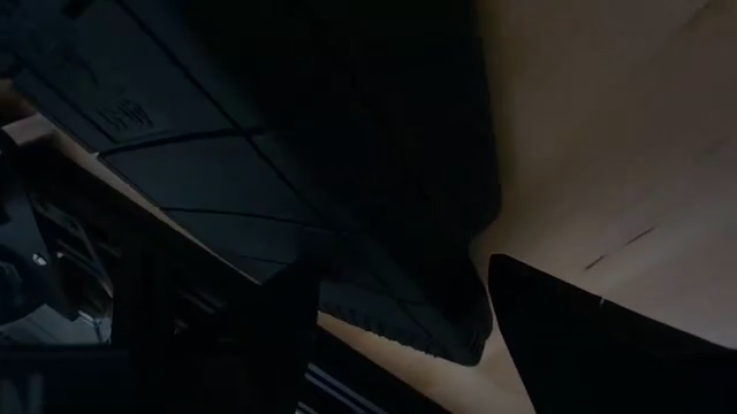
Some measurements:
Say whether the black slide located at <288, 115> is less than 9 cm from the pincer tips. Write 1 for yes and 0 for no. 1
